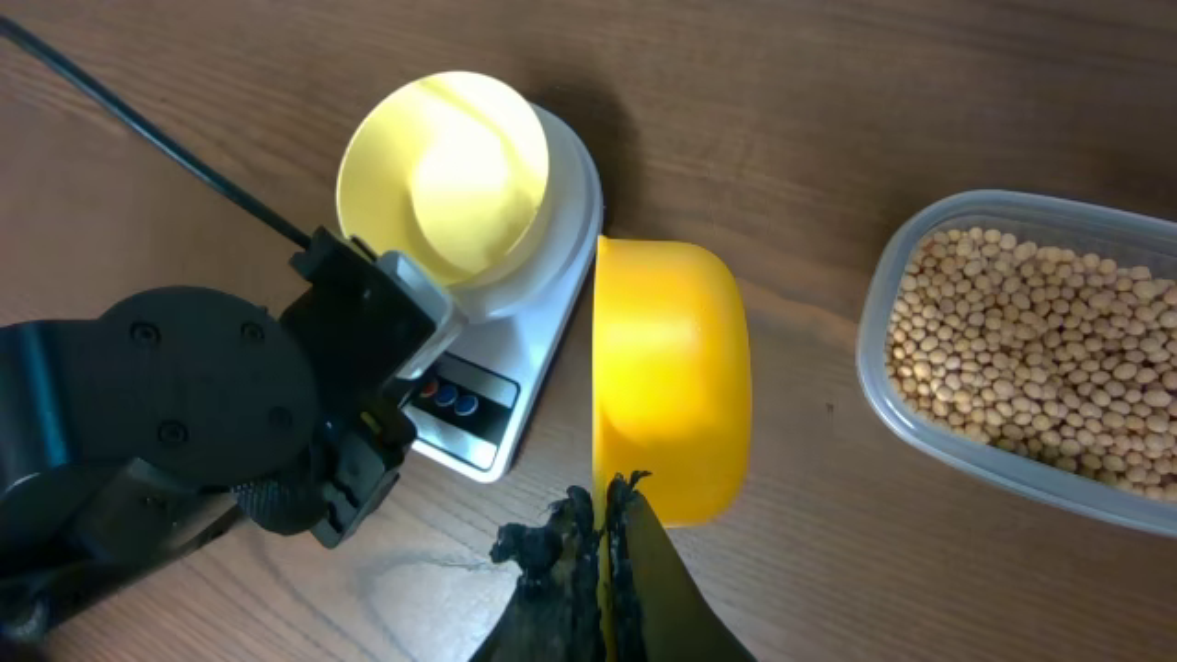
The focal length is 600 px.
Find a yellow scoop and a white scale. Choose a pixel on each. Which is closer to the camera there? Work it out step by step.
Yellow scoop: pixel (672, 366), depth ≈ 10.5 cm
White scale: pixel (471, 403), depth ≈ 34.8 cm
Comparison: 10.5 < 34.8
Answer: yellow scoop
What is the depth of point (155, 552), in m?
0.176
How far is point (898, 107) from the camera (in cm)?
34.2
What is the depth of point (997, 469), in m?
0.240
